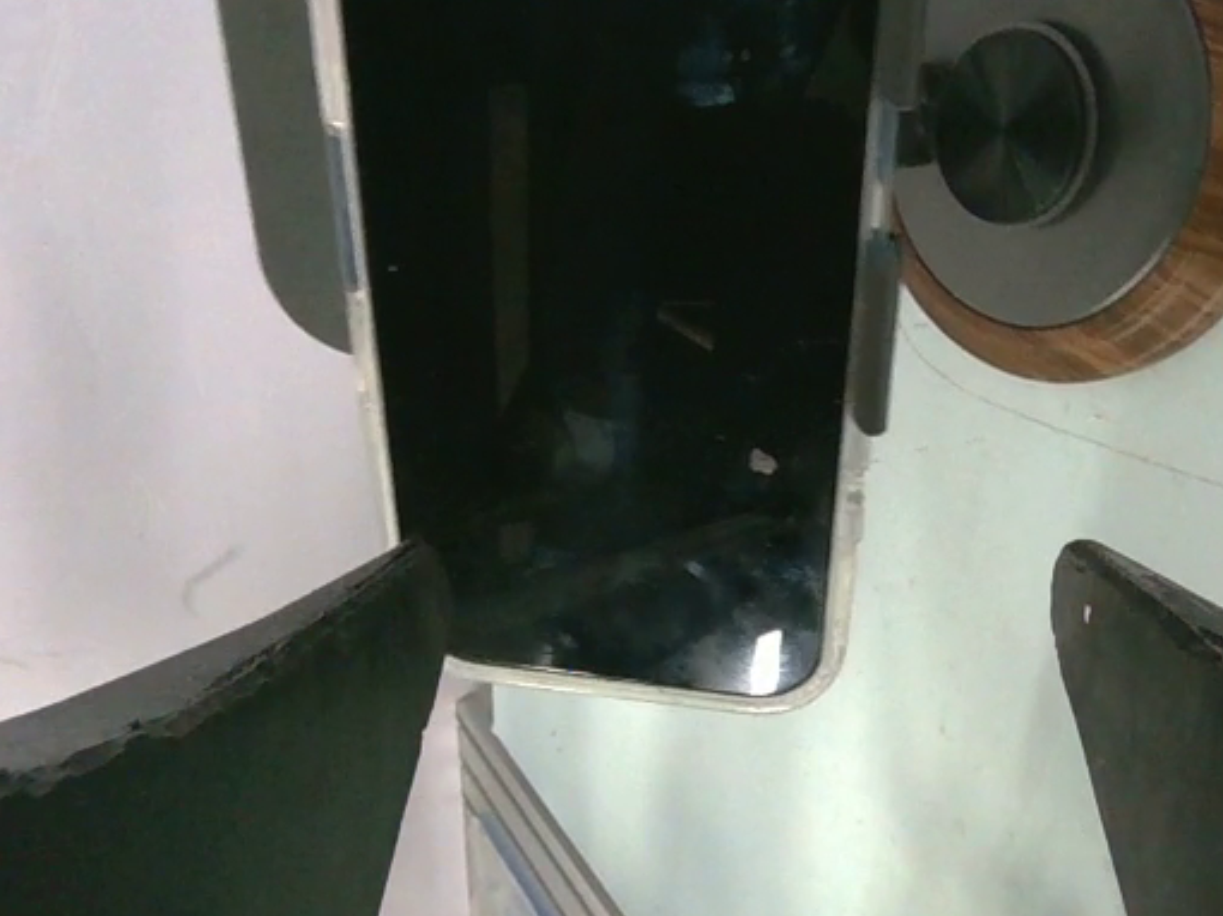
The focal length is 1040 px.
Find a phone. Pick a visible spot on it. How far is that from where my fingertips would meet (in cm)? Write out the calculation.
Where the fingertips would meet: at (744, 569), depth ≈ 14.9 cm
Phone: at (617, 37), depth ≈ 12.8 cm
Forward = object depth − fingertip depth = 12.8 − 14.9 = -2.1 cm
Right of the fingertips ≈ -1.6 cm
Down from the fingertips ≈ -6.9 cm
Distance = √(forward² + right² + down²) = √((-2.1)² + (-1.6)² + (-6.9)²) = 7.4 cm
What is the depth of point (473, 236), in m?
0.14
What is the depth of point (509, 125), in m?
0.13
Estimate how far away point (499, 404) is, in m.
0.15
